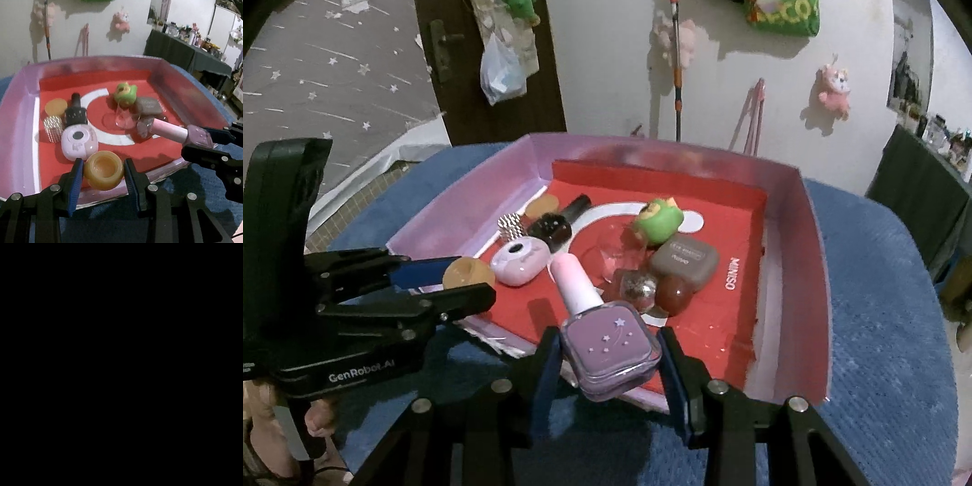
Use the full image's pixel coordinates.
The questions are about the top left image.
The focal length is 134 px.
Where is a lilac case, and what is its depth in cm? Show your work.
Pixel: (79, 143)
Edge pixels: (61, 144), (97, 139)
Apparent size = √((97 − 61)² + (144 − 139)²) = 36 px
True size ≈ 4.5 cm
Depth = focal length × true size / apparent size = 134 × 4.5 / 36 = 16.8 cm
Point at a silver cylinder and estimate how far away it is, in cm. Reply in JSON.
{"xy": [53, 129], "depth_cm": 16.5}
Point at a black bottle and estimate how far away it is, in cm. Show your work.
Pixel: (76, 113)
Edge pixels: (64, 111), (86, 109)
Apparent size = √((86 − 64)² + (111 − 109)²) = 22 px
True size ≈ 3.2 cm
Depth = focal length × true size / apparent size = 134 × 3.2 / 22 = 19.5 cm
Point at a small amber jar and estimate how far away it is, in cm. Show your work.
Pixel: (104, 173)
Edge pixels: (88, 183), (120, 158)
Apparent size = √((120 − 88)² + (183 − 158)²) = 41 px
True size ≈ 3.4 cm
Depth = focal length × true size / apparent size = 134 × 3.4 / 41 = 11.1 cm
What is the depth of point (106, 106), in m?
0.240
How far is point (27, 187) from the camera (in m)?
0.134
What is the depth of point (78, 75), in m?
0.248
